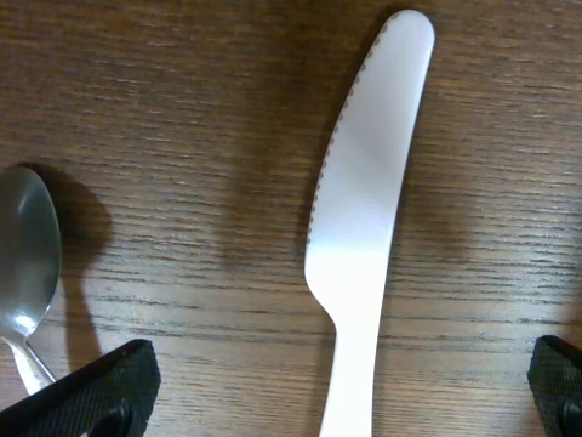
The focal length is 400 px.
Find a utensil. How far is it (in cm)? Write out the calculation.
Location: (363, 168)
Opposite edges: (311, 214), (393, 227)
Apparent size = sqrt((393 - 311)**2 + (227 - 214)**2) = 83 px
Actual size ~ 2.1 cm
Depth = focal length * actual size / apparent size = 400 * 2.1 / 83 = 10.1 cm
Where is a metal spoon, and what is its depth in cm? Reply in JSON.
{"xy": [12, 238], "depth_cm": 9.6}
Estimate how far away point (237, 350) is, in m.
0.123
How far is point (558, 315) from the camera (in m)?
0.117
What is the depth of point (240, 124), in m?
0.094
